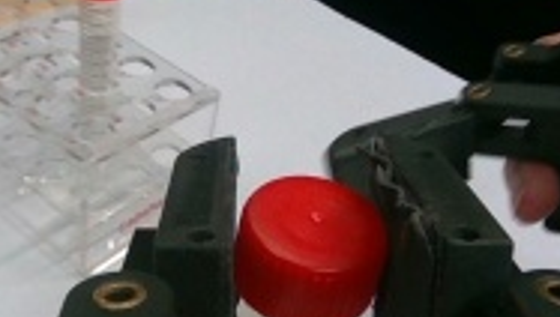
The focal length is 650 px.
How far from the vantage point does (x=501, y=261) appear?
0.067 m

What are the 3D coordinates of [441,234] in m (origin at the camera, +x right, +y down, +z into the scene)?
(0.017, 0.008, 0.069)

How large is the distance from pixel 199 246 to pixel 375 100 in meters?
0.405

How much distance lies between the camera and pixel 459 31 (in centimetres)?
103.9

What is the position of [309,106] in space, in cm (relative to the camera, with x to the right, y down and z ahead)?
(1.9, -3.5, 44.1)

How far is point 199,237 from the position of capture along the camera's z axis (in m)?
0.071

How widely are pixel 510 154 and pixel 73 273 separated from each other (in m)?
0.201

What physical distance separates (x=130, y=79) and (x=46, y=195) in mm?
75

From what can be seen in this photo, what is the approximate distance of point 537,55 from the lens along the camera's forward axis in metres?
0.192

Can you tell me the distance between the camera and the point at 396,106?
46.4 centimetres

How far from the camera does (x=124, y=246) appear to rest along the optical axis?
11.94 inches

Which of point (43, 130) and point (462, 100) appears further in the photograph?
point (43, 130)

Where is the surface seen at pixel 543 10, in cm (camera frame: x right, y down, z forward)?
(36.4, -20.5, 92.6)

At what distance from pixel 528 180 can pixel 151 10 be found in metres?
0.380

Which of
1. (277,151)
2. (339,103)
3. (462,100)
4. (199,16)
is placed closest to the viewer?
(462,100)

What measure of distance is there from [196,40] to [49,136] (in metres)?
0.229

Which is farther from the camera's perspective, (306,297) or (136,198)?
(136,198)

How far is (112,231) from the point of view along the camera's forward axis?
0.292m

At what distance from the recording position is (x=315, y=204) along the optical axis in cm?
8.9

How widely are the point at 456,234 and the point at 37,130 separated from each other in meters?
0.229

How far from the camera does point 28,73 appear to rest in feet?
0.939

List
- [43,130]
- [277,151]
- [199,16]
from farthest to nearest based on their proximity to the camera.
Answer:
[199,16] → [277,151] → [43,130]

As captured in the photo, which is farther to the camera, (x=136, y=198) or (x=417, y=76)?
(x=417, y=76)
